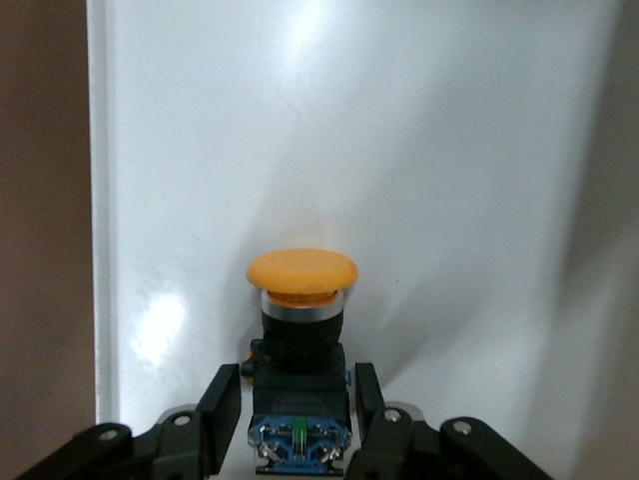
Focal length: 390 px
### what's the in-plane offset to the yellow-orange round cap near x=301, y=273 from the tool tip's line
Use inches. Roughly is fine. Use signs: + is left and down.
(+0, -2)

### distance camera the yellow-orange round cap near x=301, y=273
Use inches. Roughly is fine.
6

